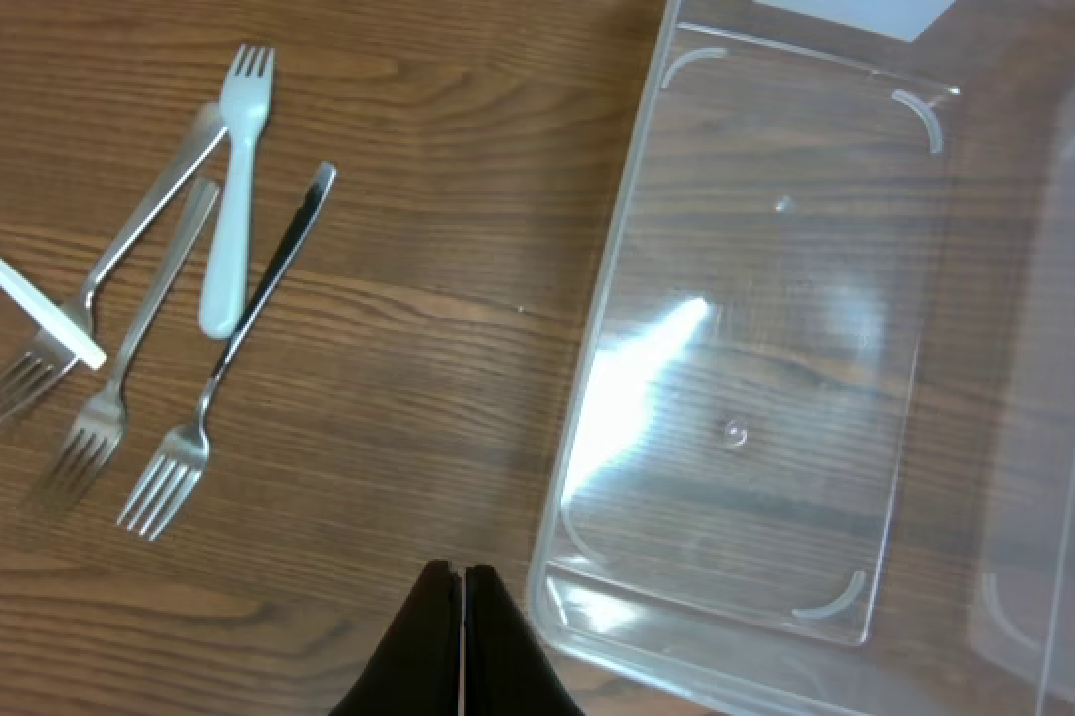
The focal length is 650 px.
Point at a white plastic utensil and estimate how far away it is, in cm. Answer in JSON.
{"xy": [247, 82], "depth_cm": 33.2}
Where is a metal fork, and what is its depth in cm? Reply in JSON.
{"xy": [96, 430], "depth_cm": 31.5}
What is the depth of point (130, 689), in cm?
29.8
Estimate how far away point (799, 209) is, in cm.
32.7
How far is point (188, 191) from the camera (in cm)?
33.1
